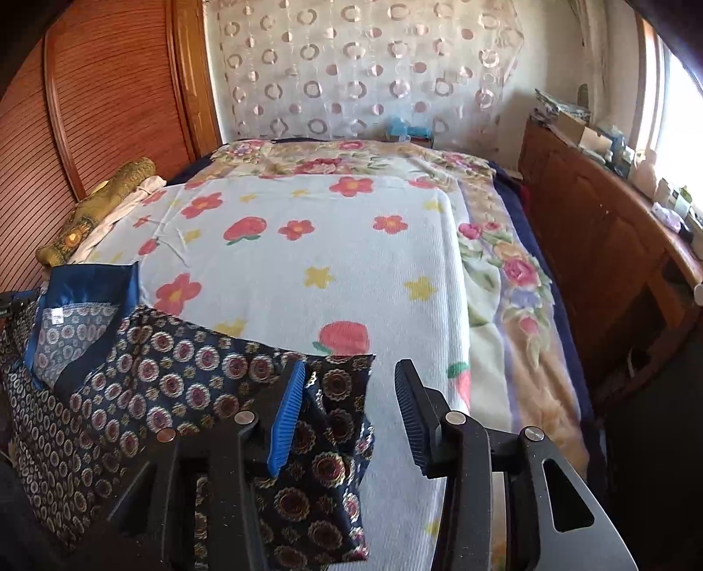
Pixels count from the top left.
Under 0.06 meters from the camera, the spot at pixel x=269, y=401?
no
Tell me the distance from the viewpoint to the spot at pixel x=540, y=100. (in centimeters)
around 113.2 centimeters
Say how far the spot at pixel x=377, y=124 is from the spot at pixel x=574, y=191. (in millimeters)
around 1388 millimeters
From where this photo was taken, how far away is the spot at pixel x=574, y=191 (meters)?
around 0.968 meters
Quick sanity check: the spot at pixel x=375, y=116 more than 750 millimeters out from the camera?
yes
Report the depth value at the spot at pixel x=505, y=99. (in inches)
around 50.9 inches
